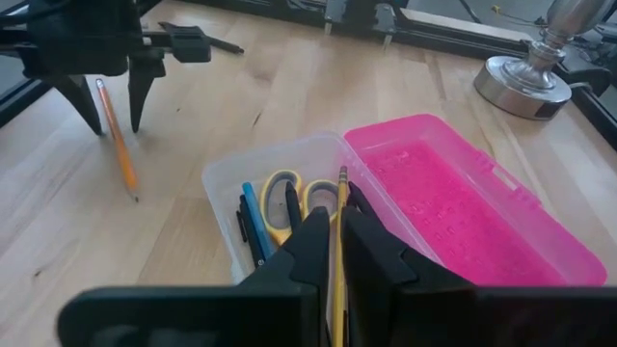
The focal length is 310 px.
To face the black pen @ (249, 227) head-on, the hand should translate 58 mm to the left and 73 mm down.
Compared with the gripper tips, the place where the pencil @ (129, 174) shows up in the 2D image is higher.
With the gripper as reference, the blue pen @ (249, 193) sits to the left.
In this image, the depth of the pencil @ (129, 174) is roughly 273 mm.
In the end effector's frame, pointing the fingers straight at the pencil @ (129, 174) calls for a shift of 167 mm to the left and 42 mm down.
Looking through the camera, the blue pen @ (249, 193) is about 266 mm away.
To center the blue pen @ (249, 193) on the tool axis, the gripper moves 61 mm to the left and 54 mm down.
